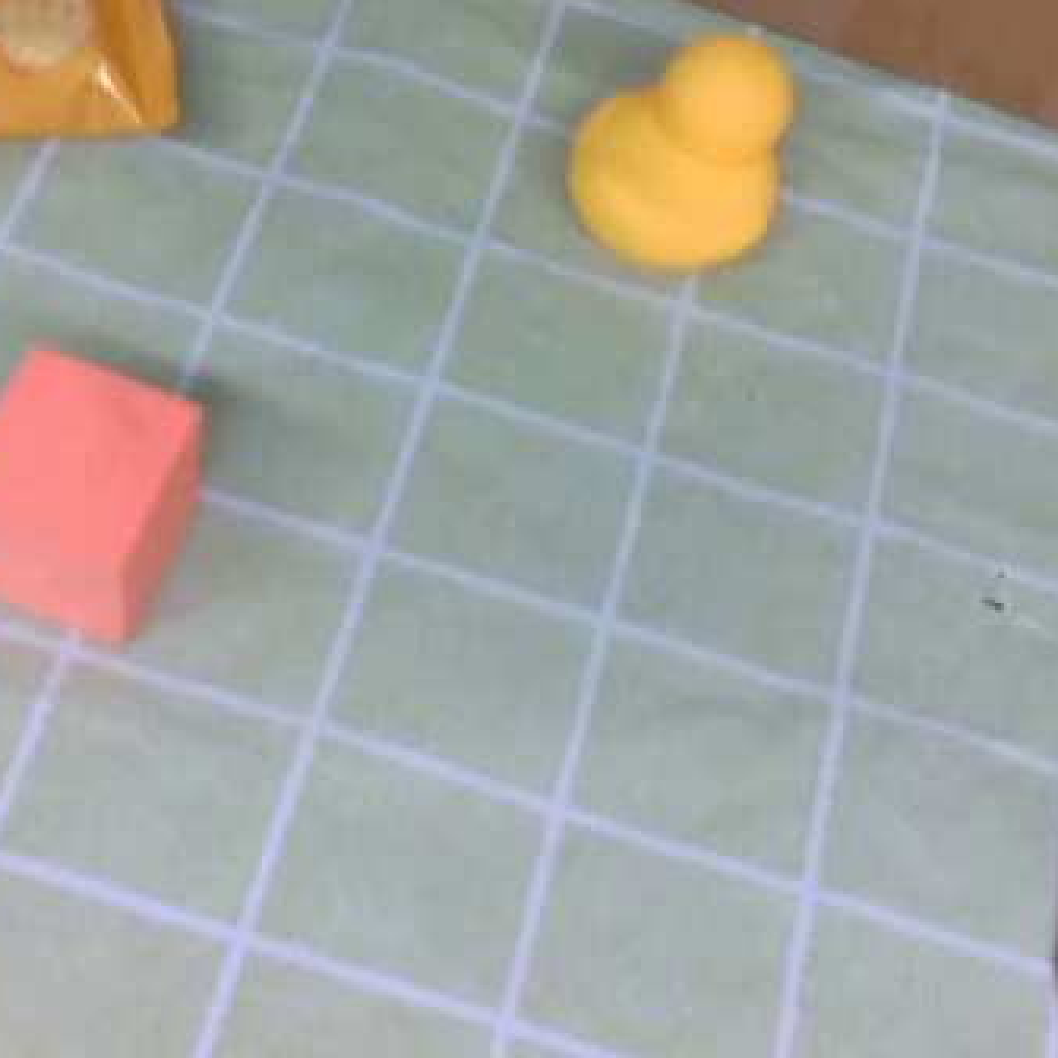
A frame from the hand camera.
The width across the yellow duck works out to 0.04m.
